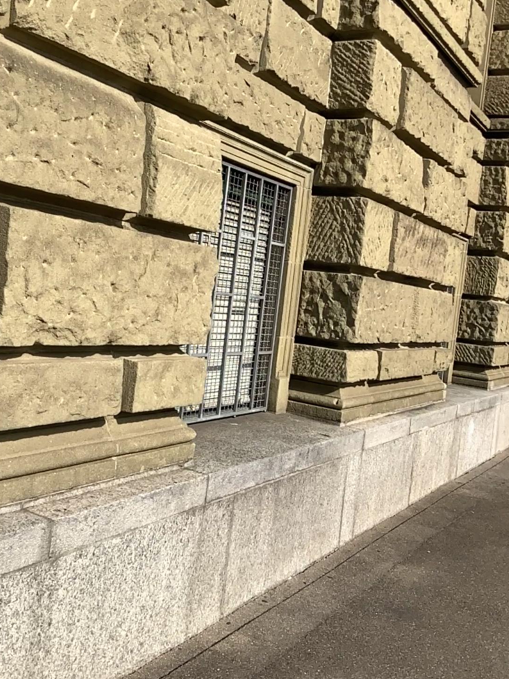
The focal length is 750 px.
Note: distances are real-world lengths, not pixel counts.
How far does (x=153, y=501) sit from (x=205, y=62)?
73.6 inches

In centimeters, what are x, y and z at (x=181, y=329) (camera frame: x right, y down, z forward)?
(-32, -4, 325)

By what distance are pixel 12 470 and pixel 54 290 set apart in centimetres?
62

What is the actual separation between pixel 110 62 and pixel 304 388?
9.14 ft

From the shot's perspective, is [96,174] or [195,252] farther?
[195,252]

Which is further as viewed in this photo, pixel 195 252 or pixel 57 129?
pixel 195 252

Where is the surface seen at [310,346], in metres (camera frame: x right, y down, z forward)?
(0.38, 0.05, 4.96)

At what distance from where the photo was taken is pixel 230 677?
9.89ft

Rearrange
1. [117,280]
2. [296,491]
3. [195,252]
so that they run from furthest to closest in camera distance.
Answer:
[296,491], [195,252], [117,280]

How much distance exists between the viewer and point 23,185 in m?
2.40

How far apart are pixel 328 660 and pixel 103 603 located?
1.04 meters

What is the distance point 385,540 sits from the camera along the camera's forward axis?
4.97 m

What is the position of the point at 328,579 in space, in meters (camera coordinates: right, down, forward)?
(0.41, 1.33, 4.21)

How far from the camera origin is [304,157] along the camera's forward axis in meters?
4.89

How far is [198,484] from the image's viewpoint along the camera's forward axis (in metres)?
3.26

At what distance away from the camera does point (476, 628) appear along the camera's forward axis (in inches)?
149

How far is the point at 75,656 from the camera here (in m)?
2.70

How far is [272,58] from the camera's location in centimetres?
424

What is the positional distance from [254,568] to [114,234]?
1972mm

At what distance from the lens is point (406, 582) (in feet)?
14.0

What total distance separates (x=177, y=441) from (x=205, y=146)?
1.31m

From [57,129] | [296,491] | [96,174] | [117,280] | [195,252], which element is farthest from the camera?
[296,491]
